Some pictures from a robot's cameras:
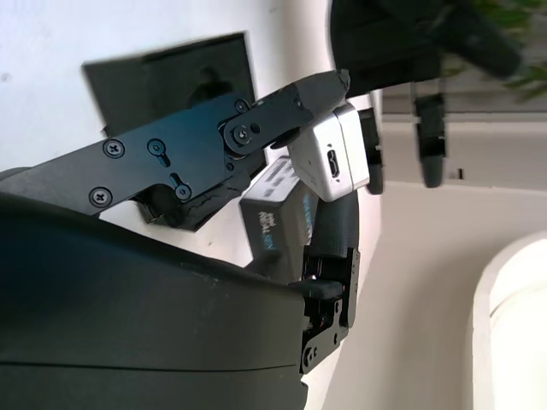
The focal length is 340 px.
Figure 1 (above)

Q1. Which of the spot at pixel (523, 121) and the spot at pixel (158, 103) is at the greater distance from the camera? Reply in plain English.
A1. Comparing the spot at pixel (158, 103) and the spot at pixel (523, 121), the more distant object is the spot at pixel (523, 121).

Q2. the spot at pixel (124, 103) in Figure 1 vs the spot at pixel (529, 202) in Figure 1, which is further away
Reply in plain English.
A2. Comparing how far the spot at pixel (124, 103) in Figure 1 and the spot at pixel (529, 202) in Figure 1 are from the camera, the farther is the spot at pixel (529, 202) in Figure 1.

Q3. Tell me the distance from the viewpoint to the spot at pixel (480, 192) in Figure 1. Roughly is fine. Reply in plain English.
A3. In camera coordinates, the spot at pixel (480, 192) in Figure 1 has a depth of 1231 mm.

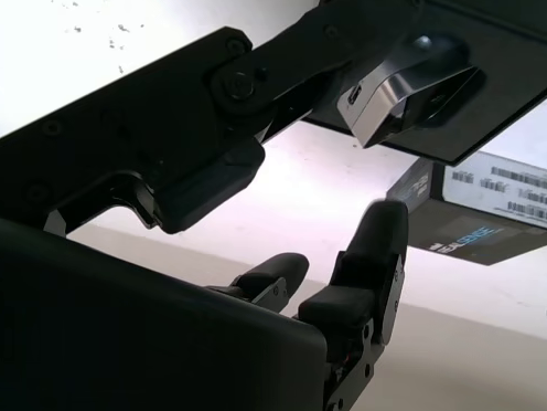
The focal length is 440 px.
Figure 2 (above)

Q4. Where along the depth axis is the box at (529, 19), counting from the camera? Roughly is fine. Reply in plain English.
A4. The camera sees the box at (529, 19) at a depth of 126 mm.

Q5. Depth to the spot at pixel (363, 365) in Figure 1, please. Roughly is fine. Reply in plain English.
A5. The spot at pixel (363, 365) in Figure 1 has a depth from the camera of 701 mm.

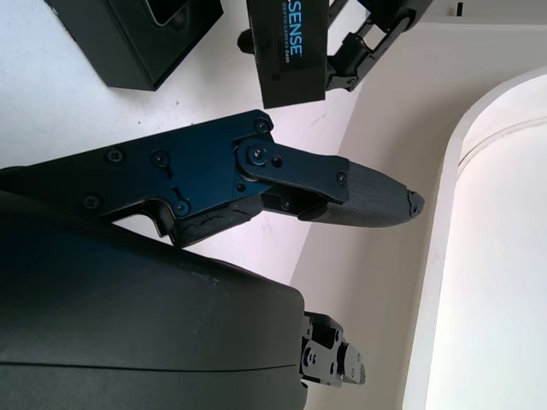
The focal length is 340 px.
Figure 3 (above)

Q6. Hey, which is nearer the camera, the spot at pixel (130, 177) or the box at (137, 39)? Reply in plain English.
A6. Looking at the spot at pixel (130, 177) and the box at (137, 39), what sits nearer the lens is the spot at pixel (130, 177).

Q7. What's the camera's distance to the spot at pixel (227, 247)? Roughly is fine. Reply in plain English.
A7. In this image, the depth of the spot at pixel (227, 247) is roughly 409 mm.

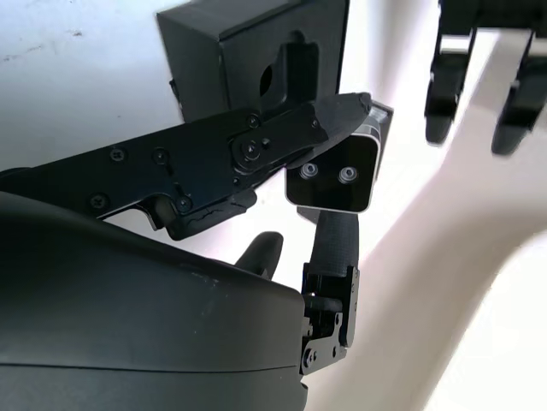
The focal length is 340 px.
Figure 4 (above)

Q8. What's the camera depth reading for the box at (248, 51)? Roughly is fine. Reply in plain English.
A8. The box at (248, 51) sits 136 mm from the camera.

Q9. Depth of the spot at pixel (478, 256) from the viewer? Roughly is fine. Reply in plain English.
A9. The depth of the spot at pixel (478, 256) is 810 mm.

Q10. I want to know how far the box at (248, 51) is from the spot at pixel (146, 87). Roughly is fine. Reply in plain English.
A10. The real-world distance between the box at (248, 51) and the spot at pixel (146, 87) is approximately 48 mm.

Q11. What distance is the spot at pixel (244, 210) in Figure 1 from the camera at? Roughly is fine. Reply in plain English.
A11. The distance between the lens and the spot at pixel (244, 210) in Figure 1 is 290 mm.

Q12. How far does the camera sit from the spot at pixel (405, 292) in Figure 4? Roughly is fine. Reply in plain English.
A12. Measured from the camera, the spot at pixel (405, 292) in Figure 4 is 748 mm away.

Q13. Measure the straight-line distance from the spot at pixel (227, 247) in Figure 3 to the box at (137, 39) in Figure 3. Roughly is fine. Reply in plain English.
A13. The real-world distance between the spot at pixel (227, 247) in Figure 3 and the box at (137, 39) in Figure 3 is approximately 274 mm.

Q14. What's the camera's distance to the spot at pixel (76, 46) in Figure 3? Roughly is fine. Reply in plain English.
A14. The camera sees the spot at pixel (76, 46) in Figure 3 at a depth of 189 mm.

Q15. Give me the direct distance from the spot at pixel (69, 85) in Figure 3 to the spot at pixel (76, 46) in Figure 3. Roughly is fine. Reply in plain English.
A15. The real-world distance between the spot at pixel (69, 85) in Figure 3 and the spot at pixel (76, 46) in Figure 3 is approximately 22 mm.

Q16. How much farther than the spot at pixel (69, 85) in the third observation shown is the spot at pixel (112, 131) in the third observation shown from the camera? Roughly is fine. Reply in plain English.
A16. The camera's distance to the spot at pixel (112, 131) in the third observation shown is greater than its distance to the spot at pixel (69, 85) in the third observation shown by 35 mm.

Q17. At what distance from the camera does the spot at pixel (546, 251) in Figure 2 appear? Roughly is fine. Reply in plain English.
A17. The estimated depth of the spot at pixel (546, 251) in Figure 2 from the camera is 364 mm.

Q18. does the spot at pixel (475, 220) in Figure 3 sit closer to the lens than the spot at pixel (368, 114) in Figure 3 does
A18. Yes

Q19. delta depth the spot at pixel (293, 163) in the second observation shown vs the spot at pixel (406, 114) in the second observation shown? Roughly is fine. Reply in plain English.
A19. Behind the spot at pixel (406, 114) in the second observation shown, at a greater camera distance, sits the spot at pixel (293, 163) in the second observation shown, by 160 mm.

